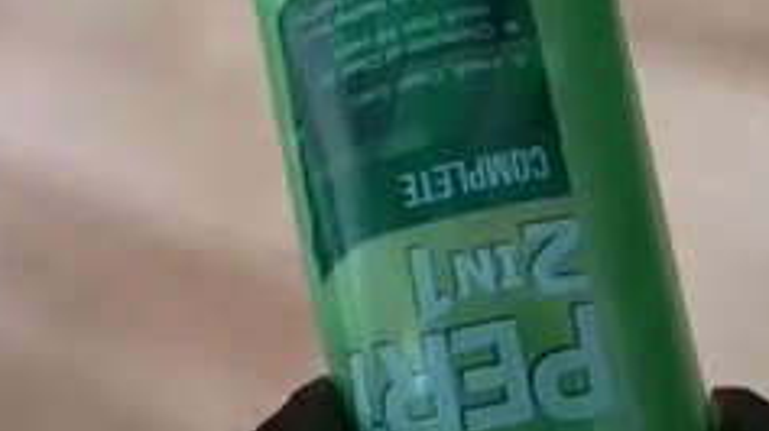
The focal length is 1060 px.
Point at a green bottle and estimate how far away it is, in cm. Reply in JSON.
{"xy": [455, 102], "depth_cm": 8.2}
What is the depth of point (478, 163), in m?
0.081
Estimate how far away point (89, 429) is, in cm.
34.0
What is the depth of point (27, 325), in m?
0.355
